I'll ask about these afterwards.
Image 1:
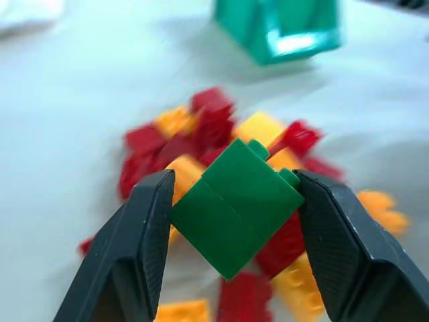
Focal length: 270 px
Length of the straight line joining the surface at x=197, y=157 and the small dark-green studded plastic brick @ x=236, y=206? 10.7 cm
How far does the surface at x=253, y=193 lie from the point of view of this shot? 9.1 cm
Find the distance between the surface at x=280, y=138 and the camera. 21.8 cm
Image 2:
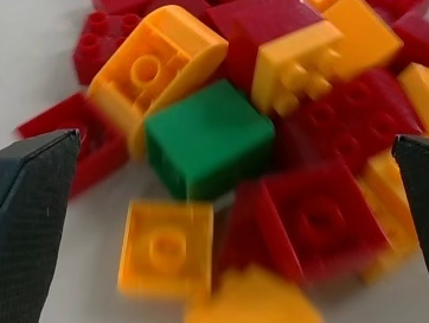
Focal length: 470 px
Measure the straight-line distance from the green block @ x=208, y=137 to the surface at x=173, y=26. 4.6 cm
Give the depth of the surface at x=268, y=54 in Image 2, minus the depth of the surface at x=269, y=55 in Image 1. -15.5 cm
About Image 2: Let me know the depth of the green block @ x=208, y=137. 16.1 cm
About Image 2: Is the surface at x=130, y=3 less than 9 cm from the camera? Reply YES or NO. NO
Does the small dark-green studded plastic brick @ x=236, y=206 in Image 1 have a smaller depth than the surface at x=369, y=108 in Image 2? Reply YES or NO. YES
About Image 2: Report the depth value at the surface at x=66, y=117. 18.2 cm
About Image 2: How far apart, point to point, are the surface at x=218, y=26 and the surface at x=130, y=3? 5.8 cm
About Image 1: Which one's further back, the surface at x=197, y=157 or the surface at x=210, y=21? the surface at x=210, y=21
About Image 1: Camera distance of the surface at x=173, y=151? 20.0 cm
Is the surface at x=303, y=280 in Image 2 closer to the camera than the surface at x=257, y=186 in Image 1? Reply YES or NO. NO
